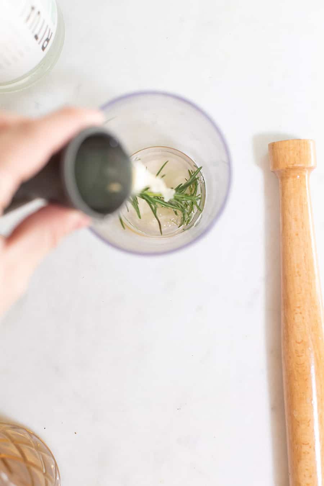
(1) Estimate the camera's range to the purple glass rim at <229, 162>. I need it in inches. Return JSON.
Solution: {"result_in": 14.5}
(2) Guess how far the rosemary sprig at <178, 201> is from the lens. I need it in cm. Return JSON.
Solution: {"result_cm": 38.3}
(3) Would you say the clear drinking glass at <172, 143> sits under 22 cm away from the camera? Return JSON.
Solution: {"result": false}
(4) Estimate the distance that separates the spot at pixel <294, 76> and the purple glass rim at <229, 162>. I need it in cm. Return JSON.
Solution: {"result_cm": 8.6}
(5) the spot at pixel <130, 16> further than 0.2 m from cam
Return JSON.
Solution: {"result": true}
